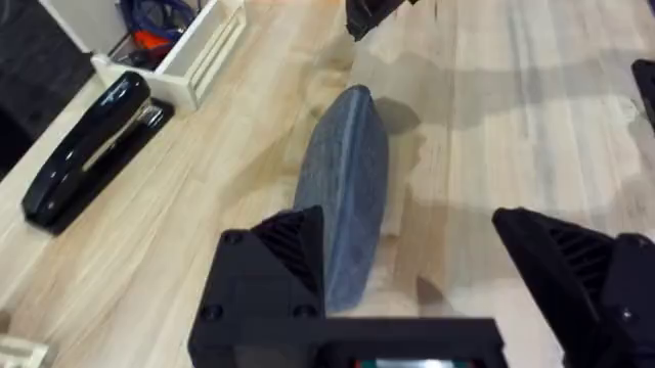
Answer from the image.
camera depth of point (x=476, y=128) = 44.9 cm
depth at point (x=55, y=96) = 163.8 cm
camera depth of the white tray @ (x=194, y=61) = 46.6 cm
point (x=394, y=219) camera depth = 37.7 cm
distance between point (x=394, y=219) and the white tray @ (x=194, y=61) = 31.3 cm
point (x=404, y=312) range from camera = 32.7 cm
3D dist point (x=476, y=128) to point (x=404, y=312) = 24.5 cm
